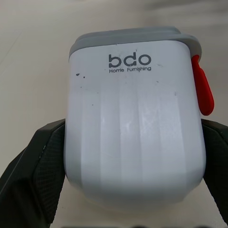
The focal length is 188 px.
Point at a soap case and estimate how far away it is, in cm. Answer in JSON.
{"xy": [135, 123], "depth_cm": 7.4}
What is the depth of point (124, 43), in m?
0.091
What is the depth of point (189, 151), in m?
0.071
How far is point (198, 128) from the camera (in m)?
0.076
